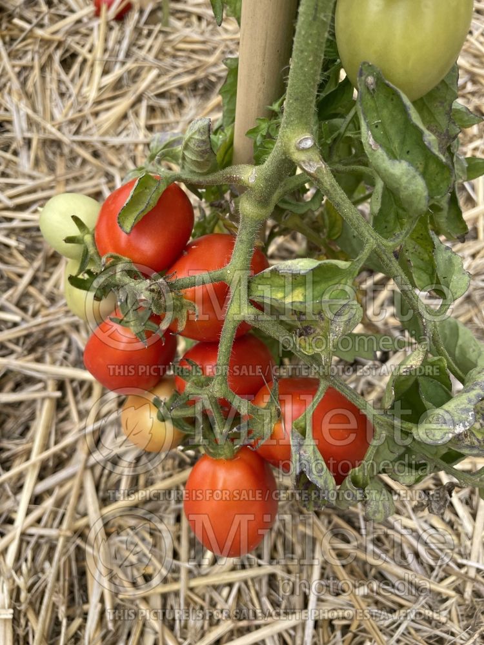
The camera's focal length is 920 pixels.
Input: how far the point at column 419, row 54 from the green leaf at column 399, row 144
In millimeters, please. Return JSON.
Output: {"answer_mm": 29}
Input: Which object has the greater depth, the cluster of tomatoes at column 148, row 363 or the green leaf at column 399, row 144? Return JSON.
Output: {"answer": "cluster of tomatoes"}
Input: how much farther is the green tomato at column 86, row 300 compared to the point at column 173, row 313
In millimeters, please. Return JSON.
Output: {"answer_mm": 65}
Input: What's the distance to the red tomato at column 327, row 427 from the camera position? In millimeters, please. Return JSON.
Output: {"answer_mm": 366}
Input: Give the depth of the unripe green tomato at column 64, row 222 relative to the camera. In millimeters, please. Return JSON.
Output: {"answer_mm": 416}
Input: The red tomato at column 327, row 427 to the cluster of tomatoes at column 148, row 363, how far? In millimeters, please. Return JSON.
Output: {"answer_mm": 83}
